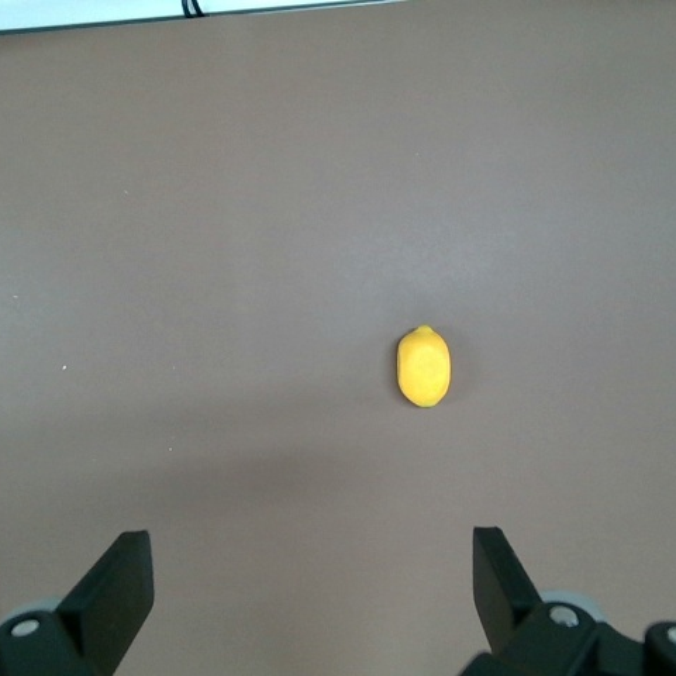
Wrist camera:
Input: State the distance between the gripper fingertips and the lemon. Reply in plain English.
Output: Measured at the fingertips, my distance to the lemon is 44.3 cm.
